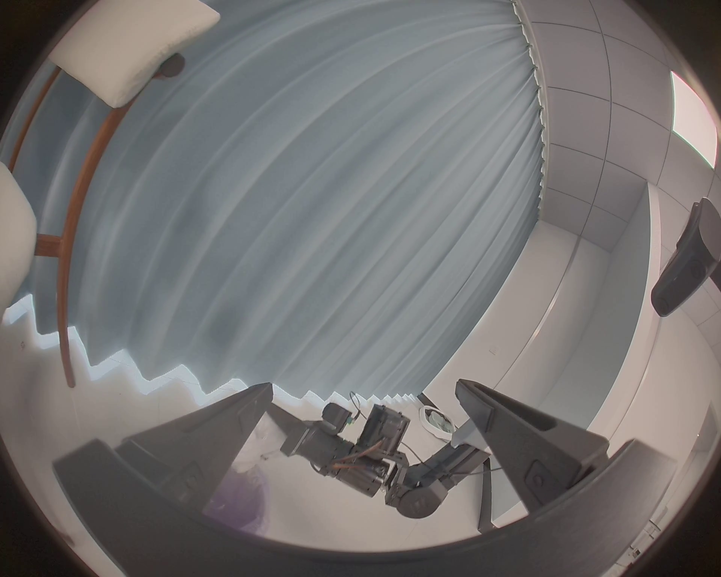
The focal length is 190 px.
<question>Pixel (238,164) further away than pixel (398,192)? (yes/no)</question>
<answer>No.</answer>
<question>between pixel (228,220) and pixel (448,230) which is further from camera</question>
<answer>Pixel (448,230).</answer>
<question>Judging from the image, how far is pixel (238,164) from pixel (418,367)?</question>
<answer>162.0 centimeters.</answer>
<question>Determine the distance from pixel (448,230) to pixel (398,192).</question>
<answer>34.3 centimeters.</answer>
